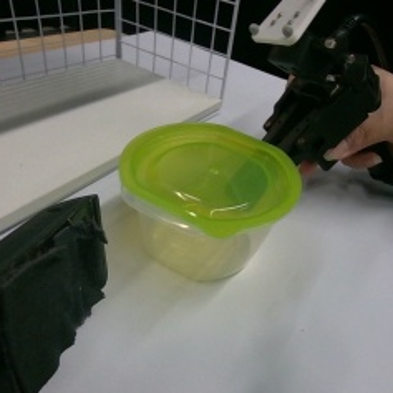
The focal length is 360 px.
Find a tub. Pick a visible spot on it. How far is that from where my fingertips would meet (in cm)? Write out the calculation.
Where the fingertips would meet: pixel (274, 219), depth ~ 11.2 cm
Tub: pixel (211, 188), depth ~ 23.5 cm
Forward = object depth - fingertip depth = 23.5 - 11.2 = 12.3 cm
Right of the fingertips ~ -3.0 cm
Down from the fingertips ~ -1.3 cm
Total distance = sqrt(forward**2 + right**2 + down**2) = sqrt(12.3**2 + (-3.0)**2 + (-1.3)**2) = 12.7 cm
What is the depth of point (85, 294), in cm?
8.6
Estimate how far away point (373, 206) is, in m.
0.323
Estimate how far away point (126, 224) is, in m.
0.243
